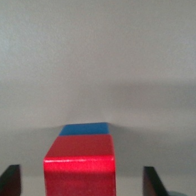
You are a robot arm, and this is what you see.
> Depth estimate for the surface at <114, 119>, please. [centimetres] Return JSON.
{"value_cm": 23.9}
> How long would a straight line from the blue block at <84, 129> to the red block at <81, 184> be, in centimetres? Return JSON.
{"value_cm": 7.4}
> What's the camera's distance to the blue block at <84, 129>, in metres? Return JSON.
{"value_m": 0.221}
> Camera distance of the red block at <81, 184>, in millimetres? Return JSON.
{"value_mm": 153}
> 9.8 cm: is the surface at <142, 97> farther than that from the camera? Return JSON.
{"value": true}
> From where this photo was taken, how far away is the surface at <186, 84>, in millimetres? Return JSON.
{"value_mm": 233}
